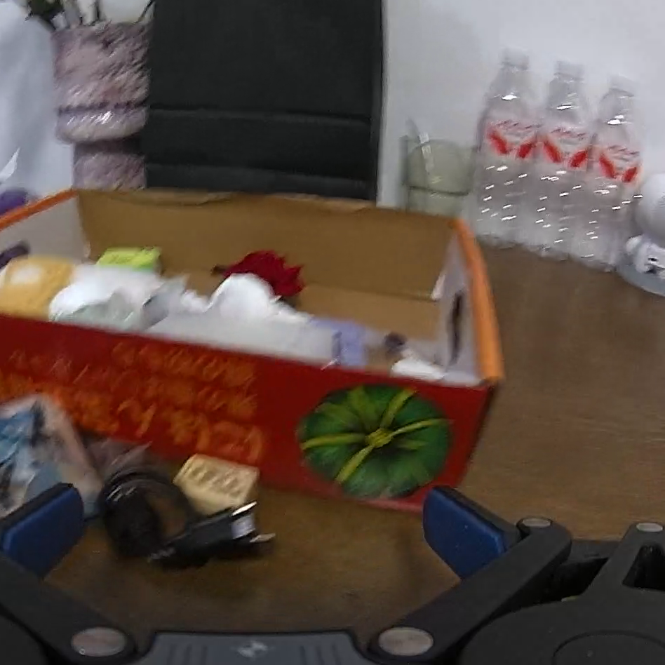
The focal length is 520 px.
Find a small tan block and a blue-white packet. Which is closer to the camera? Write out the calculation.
Small tan block: at (216, 480), depth: about 21.6 cm
Blue-white packet: at (28, 457), depth: about 19.1 cm
Comparison: 19.1 < 21.6
Closer to the camera: blue-white packet
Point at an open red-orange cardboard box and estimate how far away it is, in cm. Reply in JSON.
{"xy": [224, 386], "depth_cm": 20.3}
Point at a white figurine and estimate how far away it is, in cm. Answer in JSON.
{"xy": [662, 234], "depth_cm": 43.4}
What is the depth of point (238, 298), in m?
0.28
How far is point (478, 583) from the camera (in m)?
0.07
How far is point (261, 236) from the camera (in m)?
0.40
